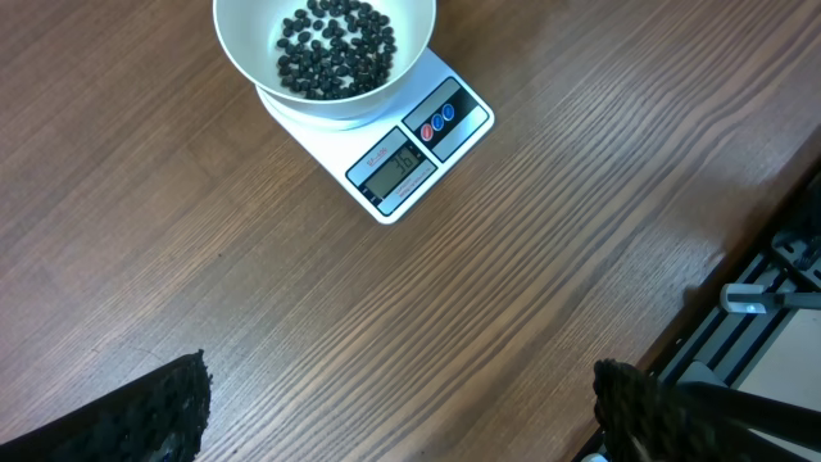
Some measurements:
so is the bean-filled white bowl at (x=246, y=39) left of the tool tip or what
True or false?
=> true
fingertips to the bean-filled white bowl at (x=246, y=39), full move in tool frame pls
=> left by 5.2 inches, then up by 2.6 inches, then forward by 11.7 inches
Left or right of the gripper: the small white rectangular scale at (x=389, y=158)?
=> left
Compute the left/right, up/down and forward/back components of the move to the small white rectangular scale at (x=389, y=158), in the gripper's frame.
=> left by 0.8 inches, then down by 1.3 inches, then forward by 11.7 inches
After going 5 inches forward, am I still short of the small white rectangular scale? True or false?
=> true
